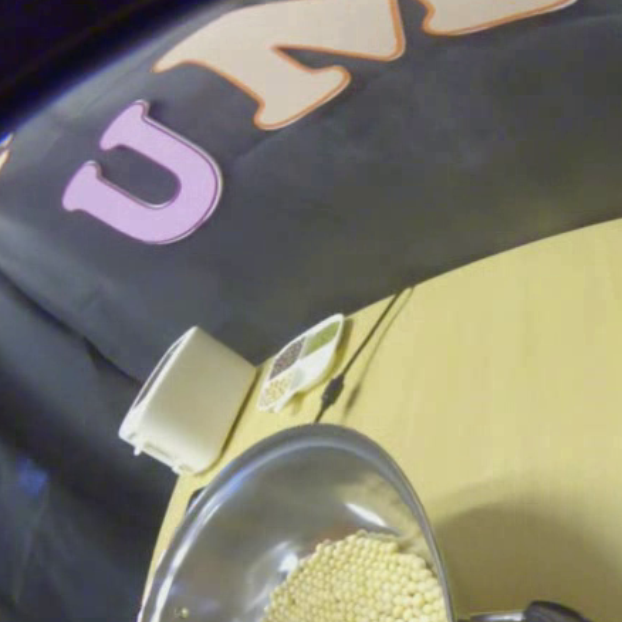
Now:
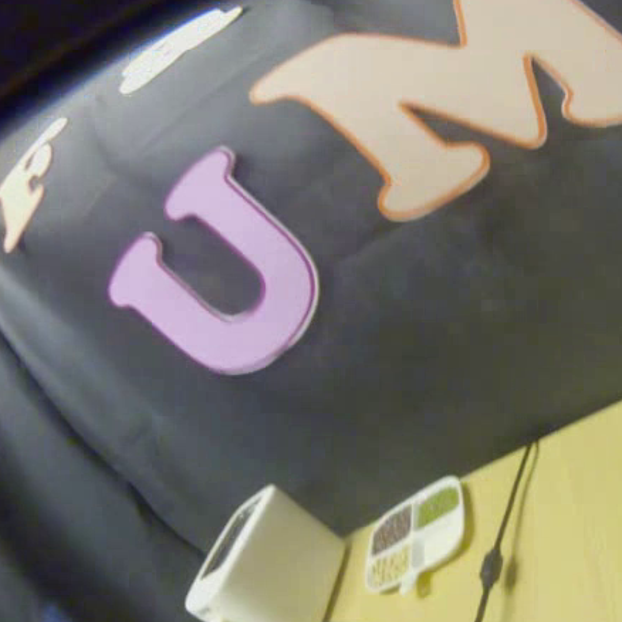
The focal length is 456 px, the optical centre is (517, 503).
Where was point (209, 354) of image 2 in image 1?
[142, 232]
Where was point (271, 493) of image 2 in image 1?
[193, 333]
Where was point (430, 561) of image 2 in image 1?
[304, 384]
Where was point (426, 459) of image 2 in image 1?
[320, 299]
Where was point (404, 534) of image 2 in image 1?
[293, 361]
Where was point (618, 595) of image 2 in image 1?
[401, 426]
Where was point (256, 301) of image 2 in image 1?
[175, 194]
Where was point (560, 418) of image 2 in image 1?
[429, 269]
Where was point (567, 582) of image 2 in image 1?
[376, 412]
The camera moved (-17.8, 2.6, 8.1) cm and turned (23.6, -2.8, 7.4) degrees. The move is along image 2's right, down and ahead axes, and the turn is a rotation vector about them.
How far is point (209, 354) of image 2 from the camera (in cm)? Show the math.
Same point in image 1: (142, 232)
Lens distortion: too large to triangulate
Depth by eye ≈ 43.4 cm
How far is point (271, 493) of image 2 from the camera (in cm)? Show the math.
Same point in image 1: (193, 333)
Lens distortion: too large to triangulate
Depth by eye ≈ 56.5 cm
